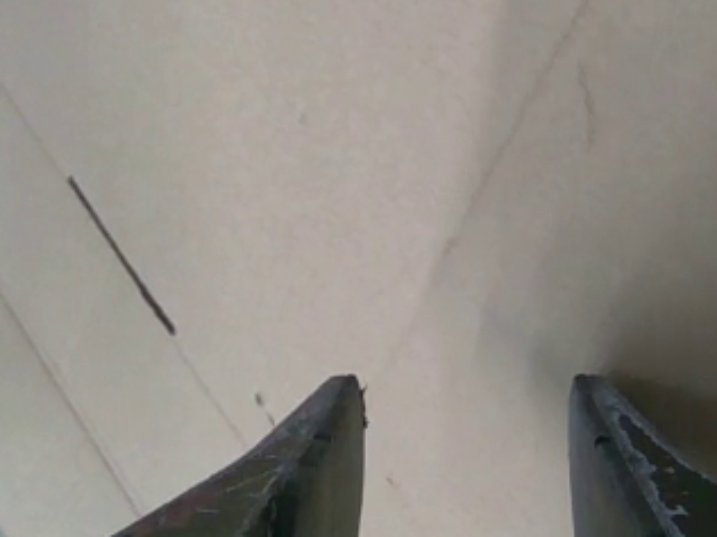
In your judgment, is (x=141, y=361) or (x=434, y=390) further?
(x=141, y=361)

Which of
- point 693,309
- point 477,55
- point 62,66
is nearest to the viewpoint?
point 693,309

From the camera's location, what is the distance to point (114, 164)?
0.921ft

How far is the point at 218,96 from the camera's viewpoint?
0.793 feet

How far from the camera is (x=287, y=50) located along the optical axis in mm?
222

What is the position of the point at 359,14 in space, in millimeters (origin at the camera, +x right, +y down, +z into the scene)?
(1, -52, 204)

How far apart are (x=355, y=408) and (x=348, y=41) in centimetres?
9.7

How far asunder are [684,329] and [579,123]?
0.041m

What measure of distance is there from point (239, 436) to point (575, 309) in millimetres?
118

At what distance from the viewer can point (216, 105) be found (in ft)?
0.798

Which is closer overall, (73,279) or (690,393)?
(690,393)

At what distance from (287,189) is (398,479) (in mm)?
72

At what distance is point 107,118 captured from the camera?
10.96 inches

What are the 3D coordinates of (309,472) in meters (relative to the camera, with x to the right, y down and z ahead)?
(-0.005, 0.021, 0.104)

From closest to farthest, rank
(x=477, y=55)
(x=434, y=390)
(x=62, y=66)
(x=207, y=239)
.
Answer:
(x=477, y=55)
(x=434, y=390)
(x=207, y=239)
(x=62, y=66)

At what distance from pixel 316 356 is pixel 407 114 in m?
0.067

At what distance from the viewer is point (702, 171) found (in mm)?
156

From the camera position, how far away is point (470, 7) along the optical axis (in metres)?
0.183

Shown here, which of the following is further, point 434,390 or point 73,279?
point 73,279

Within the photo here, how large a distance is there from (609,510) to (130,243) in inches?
7.96

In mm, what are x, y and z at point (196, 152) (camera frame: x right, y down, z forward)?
(-40, -29, 253)

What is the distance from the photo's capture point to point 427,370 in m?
0.212

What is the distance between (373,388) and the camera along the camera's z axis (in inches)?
8.87
